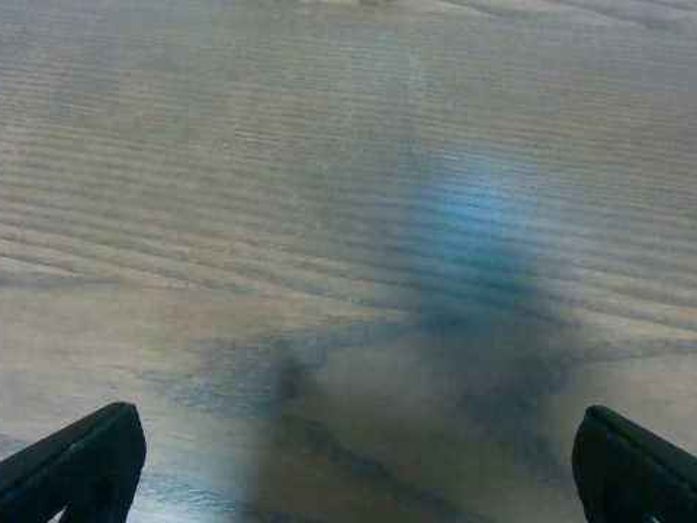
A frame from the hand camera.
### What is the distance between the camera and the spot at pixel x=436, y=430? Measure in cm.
16.6

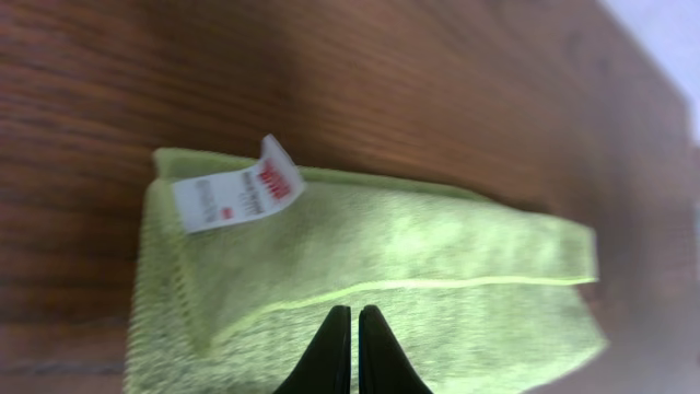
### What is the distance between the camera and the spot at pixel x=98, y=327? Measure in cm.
10.9

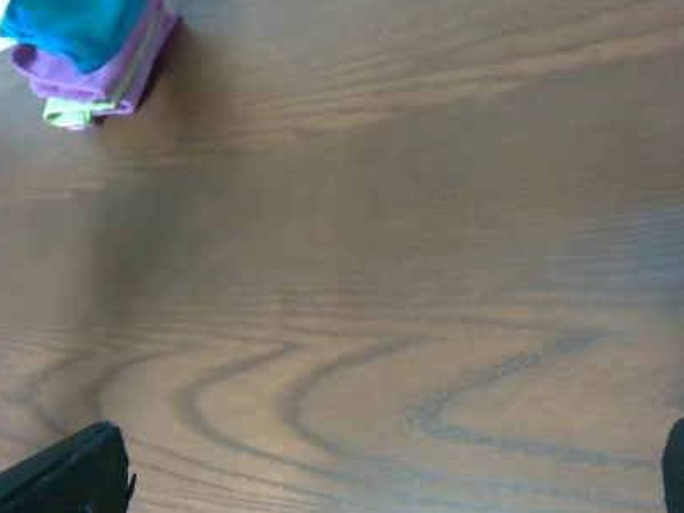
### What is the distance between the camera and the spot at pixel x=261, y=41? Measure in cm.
56.0

